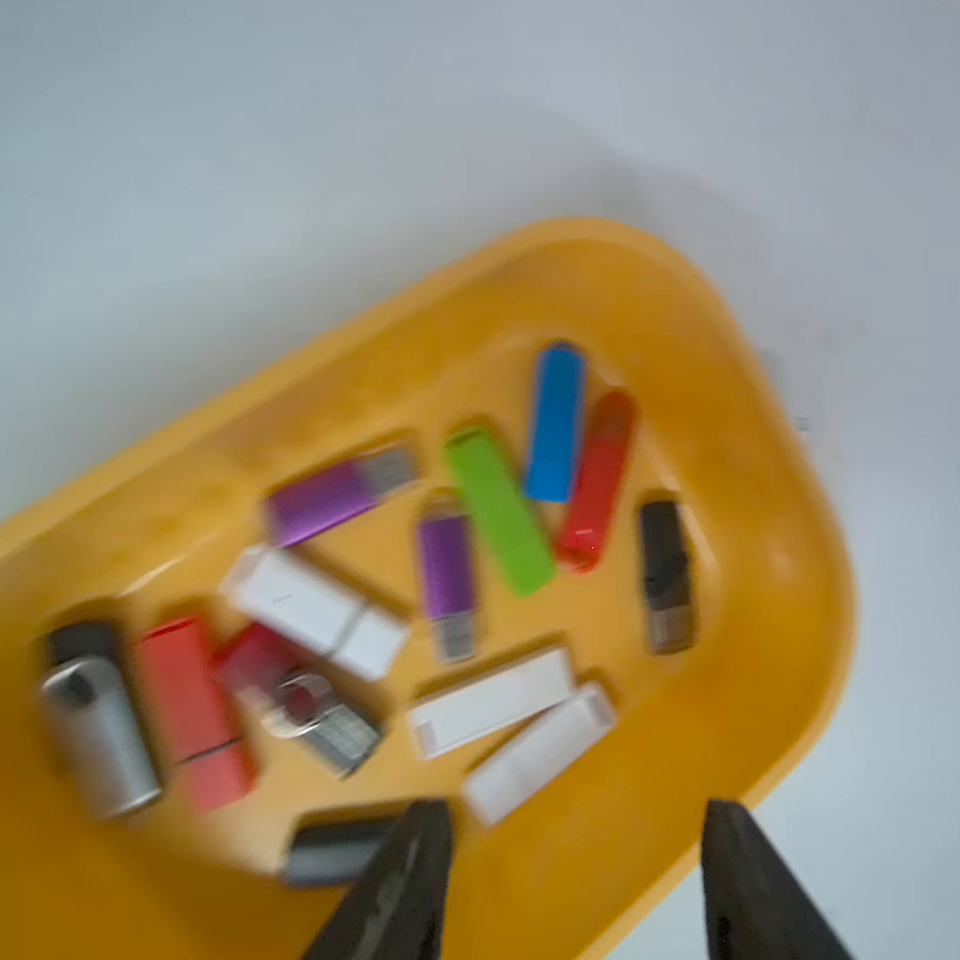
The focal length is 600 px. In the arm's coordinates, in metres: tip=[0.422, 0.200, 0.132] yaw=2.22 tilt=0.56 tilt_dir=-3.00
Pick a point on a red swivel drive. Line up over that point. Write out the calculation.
Red swivel drive: pixel (585, 531)
Where the gripper would land: (462, 663)
Error right in the picture ≈ 0.041 m
Error up in the picture ≈ 0.041 m
Picture right, in the arm's axes = (cos(yaw), sin(yaw)) = (cos(2.22), sin(2.22)) = (-0.605, 0.797)
Picture up, in the arm's axes = (-sin(yaw), cos(yaw)) = (-0.797, -0.605)
Move = error right × picture right + error up × picture up = 0.041 × (-0.605, 0.797) + 0.041 × (-0.797, -0.605) = (-0.057, 0.008) m
Goal = tip + move = (0.422, 0.200) + (-0.057, 0.008) = (0.365, 0.208) m
Length of the move = √((-0.057)² + 0.008²) = 0.058 m
Lined up before the move (within 0.02 m)? 0.058 ≥ 0.02, so no
